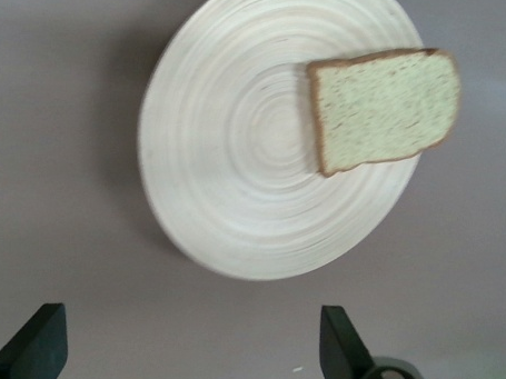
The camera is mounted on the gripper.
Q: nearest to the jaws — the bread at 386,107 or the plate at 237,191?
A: The plate.
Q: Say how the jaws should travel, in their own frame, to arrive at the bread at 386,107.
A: 6.8 inches to the right, 3.9 inches up, 10.5 inches forward.
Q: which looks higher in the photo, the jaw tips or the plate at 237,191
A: The plate at 237,191.
